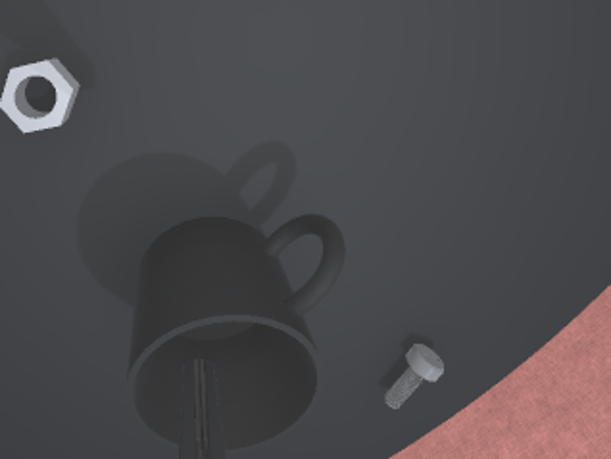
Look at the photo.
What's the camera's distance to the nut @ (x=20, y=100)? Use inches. Looks like 6.8 in.
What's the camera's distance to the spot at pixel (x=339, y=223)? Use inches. Looks like 10.2 in.
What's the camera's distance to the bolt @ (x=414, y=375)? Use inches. Looks like 12.2 in.
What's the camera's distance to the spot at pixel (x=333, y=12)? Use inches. Looks like 8.2 in.
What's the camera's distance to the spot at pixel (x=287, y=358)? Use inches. Looks like 8.9 in.
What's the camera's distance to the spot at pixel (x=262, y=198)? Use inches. Looks like 9.5 in.
